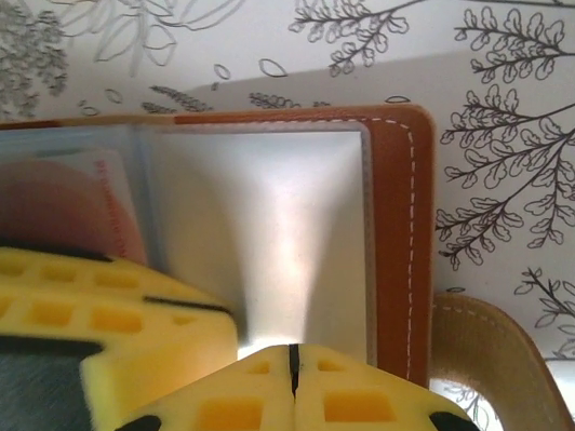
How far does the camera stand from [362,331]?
0.313ft

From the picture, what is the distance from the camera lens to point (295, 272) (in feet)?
0.324

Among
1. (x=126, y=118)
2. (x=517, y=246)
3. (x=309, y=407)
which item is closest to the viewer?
(x=309, y=407)

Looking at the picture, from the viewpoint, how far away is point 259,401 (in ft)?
0.224

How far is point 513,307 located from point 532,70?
1.95 inches

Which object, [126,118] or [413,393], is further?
[126,118]

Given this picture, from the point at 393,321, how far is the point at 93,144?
0.281 ft

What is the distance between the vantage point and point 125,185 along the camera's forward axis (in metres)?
0.112

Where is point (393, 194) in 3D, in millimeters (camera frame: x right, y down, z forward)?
(22, -4, 86)

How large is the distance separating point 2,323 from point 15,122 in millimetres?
83

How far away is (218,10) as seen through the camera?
3.82 inches

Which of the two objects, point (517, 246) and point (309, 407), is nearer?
point (309, 407)

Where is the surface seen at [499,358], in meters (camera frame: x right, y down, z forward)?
(0.046, 0.031, 0.092)

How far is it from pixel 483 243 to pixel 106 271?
88mm

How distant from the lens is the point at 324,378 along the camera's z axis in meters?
0.074

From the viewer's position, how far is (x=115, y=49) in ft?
0.362

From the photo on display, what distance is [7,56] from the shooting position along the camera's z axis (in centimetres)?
12.5

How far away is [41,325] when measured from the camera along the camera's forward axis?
0.077 metres

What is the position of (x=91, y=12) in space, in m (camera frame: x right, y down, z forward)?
(-0.052, -0.054, 0.110)

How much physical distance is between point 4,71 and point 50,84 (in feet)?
0.062

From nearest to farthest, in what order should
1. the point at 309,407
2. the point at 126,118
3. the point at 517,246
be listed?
the point at 309,407 → the point at 517,246 → the point at 126,118

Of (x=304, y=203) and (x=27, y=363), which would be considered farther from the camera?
(x=304, y=203)

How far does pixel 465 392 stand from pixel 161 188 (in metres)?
0.091
